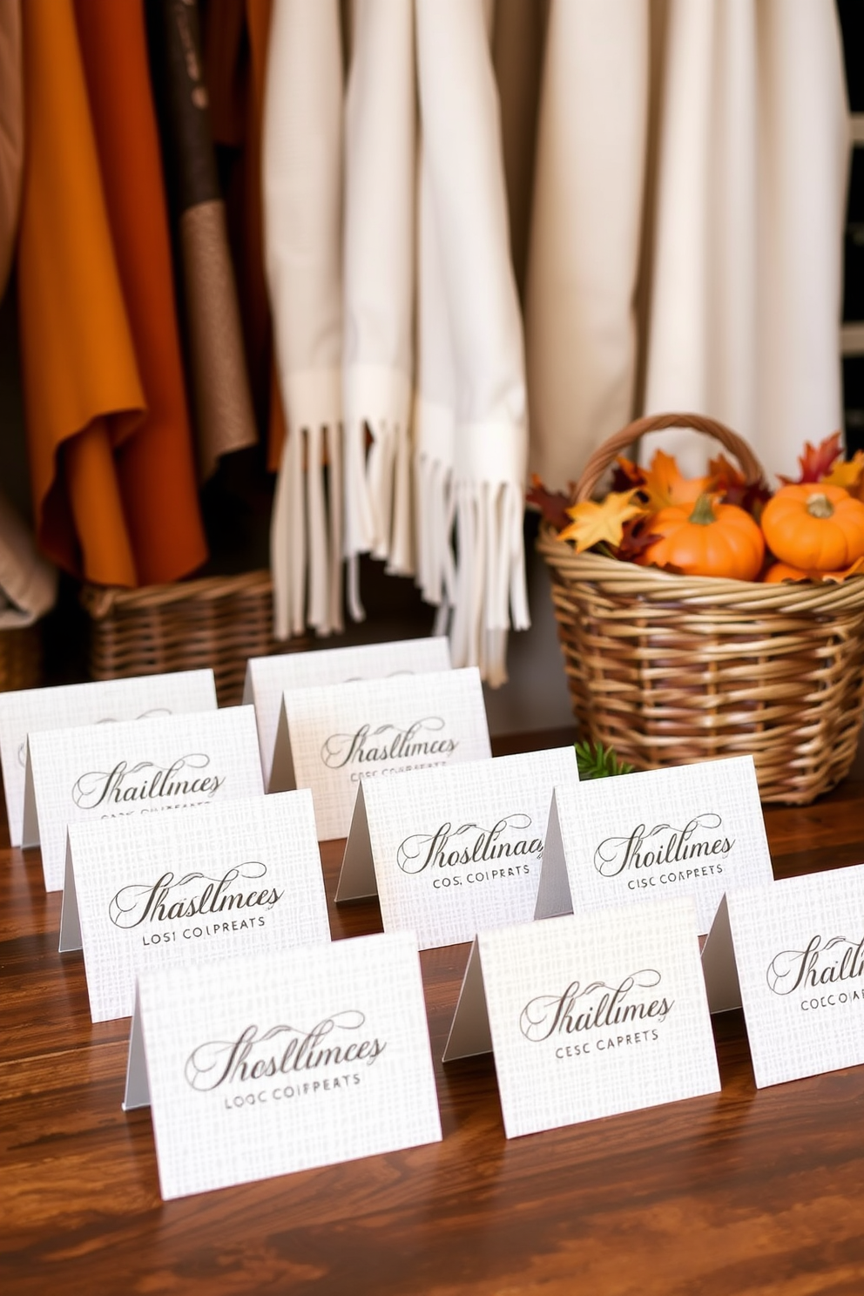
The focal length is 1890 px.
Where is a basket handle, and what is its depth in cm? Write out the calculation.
Position in the image: (658, 425)
Opposite edges: (590, 456), (745, 441)
Size in the image = √((745 - 590)² + (456 - 441)²) = 156 px
Actual size ≈ 7.9 cm
Distance = focal length × actual size / size in the image = 1890 × 7.9 / 156 = 95.7 cm
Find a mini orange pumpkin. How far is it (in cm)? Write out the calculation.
Position in the image: (706, 541)
Opposite edges: (648, 528), (765, 549)
Size in the image = √((765 - 648)² + (549 - 528)²) = 119 px
Actual size ≈ 5.8 cm
Distance = focal length × actual size / size in the image = 1890 × 5.8 / 119 = 92.1 cm
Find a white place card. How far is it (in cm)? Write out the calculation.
Position in the image: (284, 1060)
Opposite edges: (126, 1099), (427, 1027)
Size in the image = √((427 - 126)² + (1099 - 1027)²) = 309 px
Actual size ≈ 11.0 cm
Distance = focal length × actual size / size in the image = 1890 × 11.0 / 309 = 67.3 cm
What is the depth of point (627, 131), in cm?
105.6
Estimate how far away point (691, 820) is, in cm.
79.6
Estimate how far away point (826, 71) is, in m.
1.106
